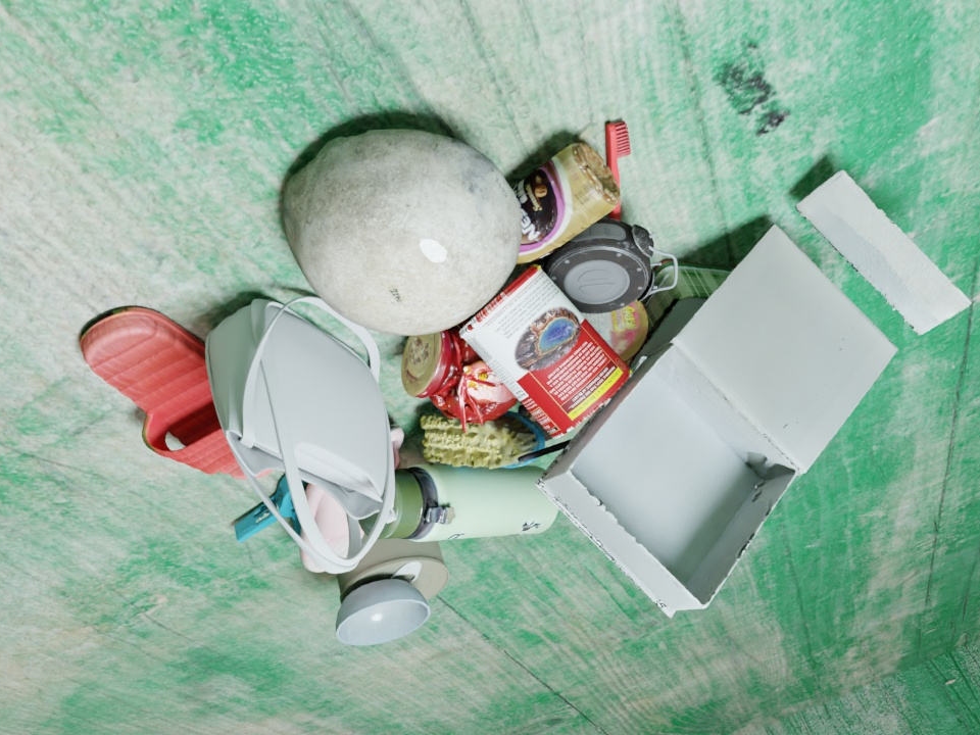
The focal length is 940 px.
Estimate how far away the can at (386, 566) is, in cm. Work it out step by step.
Opposite edges: (337, 575), (448, 578)
Actual size parallel to the image plane ≈ 13.0 cm
Size in the image = sqrt((448 - 337)^2 + (578 - 575)^2) = 111 px
Depth = focal length * actual size / size in the image = 940 * 13.0 / 111 = 110.1 cm
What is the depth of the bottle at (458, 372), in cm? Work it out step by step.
Opposite edges: (410, 336), (484, 422)
Actual size parallel to the image plane ≈ 10.1 cm
Size in the image = sqrt((484 - 410)^2 + (422 - 336)^2) = 113 px
Depth = focal length * actual size / size in the image = 940 * 10.1 / 113 = 84.0 cm
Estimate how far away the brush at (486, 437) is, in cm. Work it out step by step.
Opposite edges: (422, 439), (539, 443)
Actual size parallel to the image plane ≈ 11.3 cm
Size in the image = sqrt((539 - 422)^2 + (443 - 439)^2) = 117 px
Depth = focal length * actual size / size in the image = 940 * 11.3 / 117 = 90.8 cm
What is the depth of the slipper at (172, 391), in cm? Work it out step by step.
Opposite edges: (115, 308), (239, 477)
Actual size parallel to the image plane ≈ 18.0 cm
Size in the image = sqrt((239 - 115)^2 + (477 - 308)^2) = 210 px
Depth = focal length * actual size / size in the image = 940 * 18.0 / 210 = 80.6 cm
